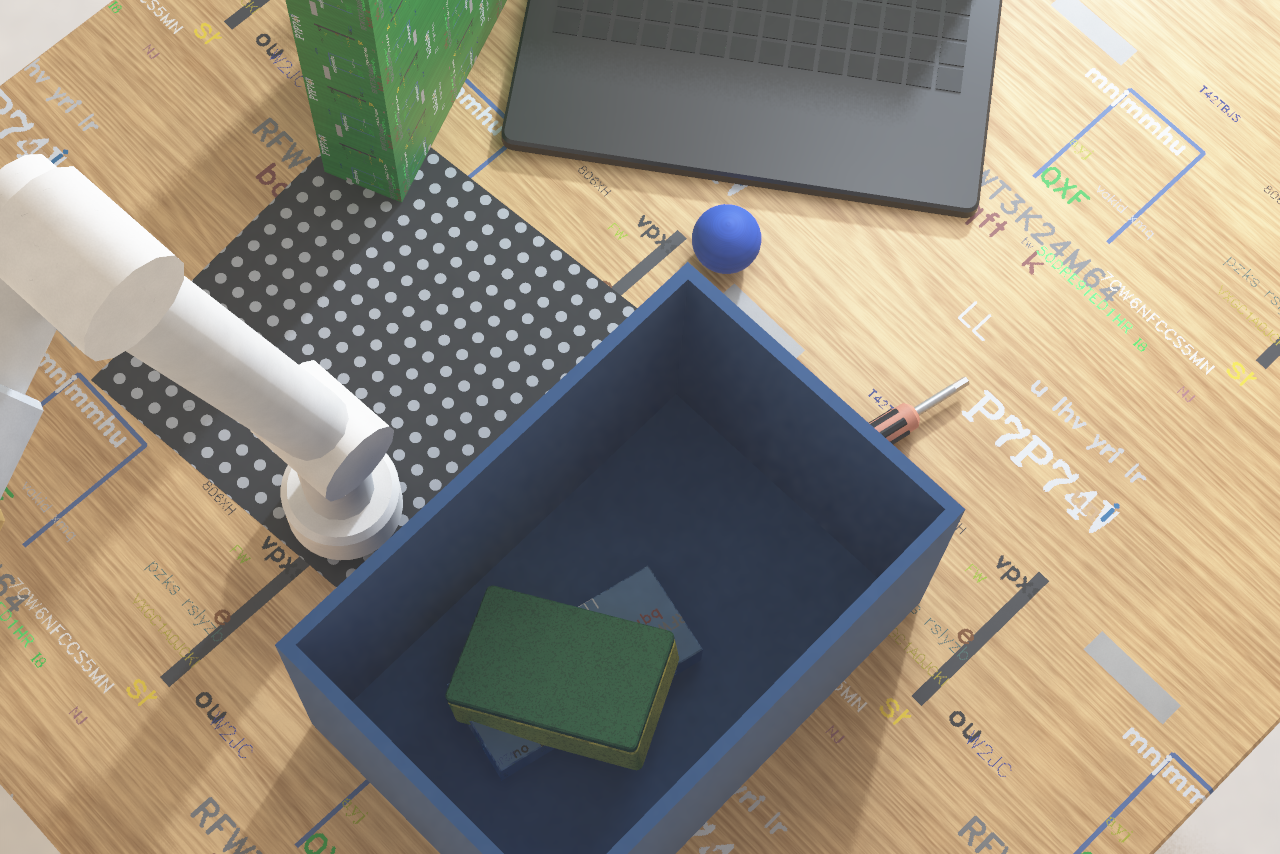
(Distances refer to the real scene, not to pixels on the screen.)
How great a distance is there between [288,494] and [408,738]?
15.7cm

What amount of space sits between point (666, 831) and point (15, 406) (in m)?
0.397

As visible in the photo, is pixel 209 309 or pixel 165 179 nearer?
pixel 209 309

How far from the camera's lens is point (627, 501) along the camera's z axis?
1.355 meters

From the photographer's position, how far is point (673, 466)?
4.474ft

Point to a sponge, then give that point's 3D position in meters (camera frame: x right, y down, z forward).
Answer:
(564, 676), at (-0.042, 0.138, 1.261)

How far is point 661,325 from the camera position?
1248mm

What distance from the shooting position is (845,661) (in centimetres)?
125.6

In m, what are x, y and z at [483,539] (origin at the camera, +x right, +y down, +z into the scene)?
(-0.088, 0.063, 1.278)

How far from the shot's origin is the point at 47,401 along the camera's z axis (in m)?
1.373

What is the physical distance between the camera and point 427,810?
3.816 ft

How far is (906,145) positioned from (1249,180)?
22.0cm

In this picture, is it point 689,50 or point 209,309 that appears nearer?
point 209,309

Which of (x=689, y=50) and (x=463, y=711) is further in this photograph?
(x=689, y=50)

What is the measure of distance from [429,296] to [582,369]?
0.746 ft

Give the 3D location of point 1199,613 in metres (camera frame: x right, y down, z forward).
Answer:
(0.330, 0.110, 1.342)

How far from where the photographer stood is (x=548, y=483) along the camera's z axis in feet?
4.266

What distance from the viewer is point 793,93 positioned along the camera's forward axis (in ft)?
4.744
